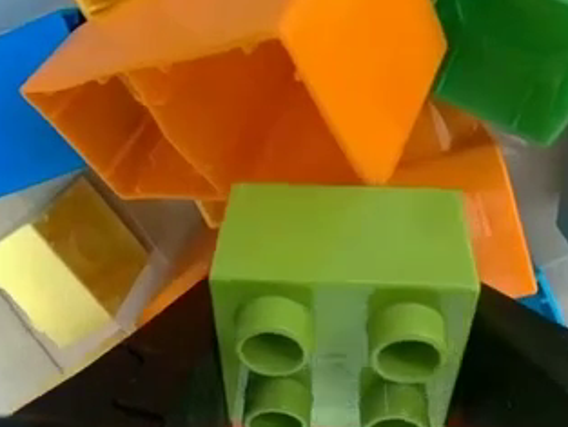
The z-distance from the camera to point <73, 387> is 6.5 centimetres.
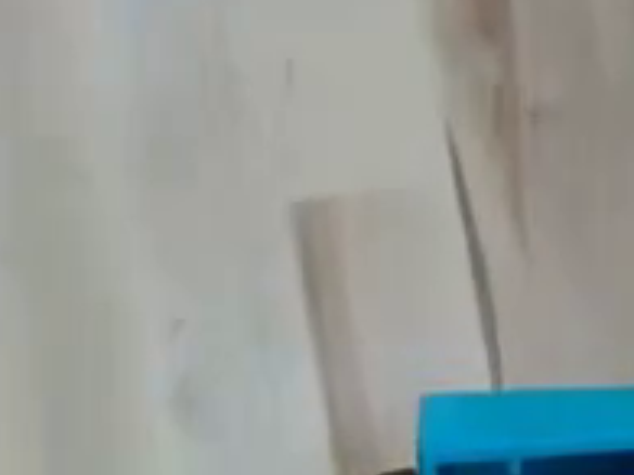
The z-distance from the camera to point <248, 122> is 29.0 centimetres.
